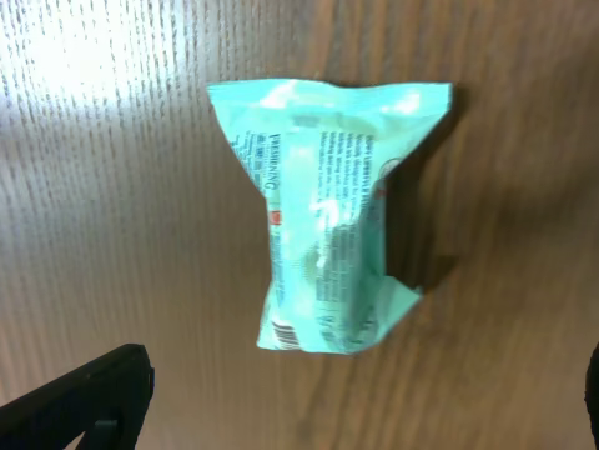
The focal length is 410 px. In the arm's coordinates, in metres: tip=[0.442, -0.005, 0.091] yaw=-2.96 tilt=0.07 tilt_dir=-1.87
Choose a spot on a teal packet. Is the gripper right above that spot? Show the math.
Teal packet: at (321, 136)
Going straight down, the gripper lands at: (335, 263)
Gap right in the picture: about -0.005 m
Gap up in the picture: about 0.042 m
Picture right, in the arm's axes = (cos(yaw), sin(yaw)) = (cos(-2.96), sin(-2.96)) = (-0.984, -0.181)
Picture up, in the arm's axes = (-sin(yaw), cos(yaw)) = (0.181, -0.984)
Move = gap right * picture right + gap up * picture up = -0.005 * (-0.984, -0.181) + 0.042 * (0.181, -0.984) = (0.013, -0.040) m
New position = tip + move = (0.442, -0.005) + (0.013, -0.040) = (0.455, -0.045) m
Length of the move = sqrt(0.013^2 + (-0.040)^2) = 0.042 m
Lined up (within 0.02 m)? 0.042 >= 0.02, so no
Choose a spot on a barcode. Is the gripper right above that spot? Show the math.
Barcode: at (285, 333)
Going straight down, the gripper lands at: (335, 263)
Gap right in the picture: about -0.020 m
Gap up in the picture: about -0.038 m
Picture right, in the arm's axes = (cos(yaw), sin(yaw)) = (cos(-2.96), sin(-2.96)) = (-0.984, -0.181)
Picture up, in the arm's axes = (-sin(yaw), cos(yaw)) = (0.181, -0.984)
Move = gap right * picture right + gap up * picture up = -0.020 * (-0.984, -0.181) + (-0.038) * (0.181, -0.984) = (0.013, 0.041) m
New position = tip + move = (0.442, -0.005) + (0.013, 0.041) = (0.455, 0.036) m
Length of the move = sqrt(0.013^2 + 0.041^2) = 0.043 m
Lined up (within 0.02 m)? 0.043 >= 0.02, so no
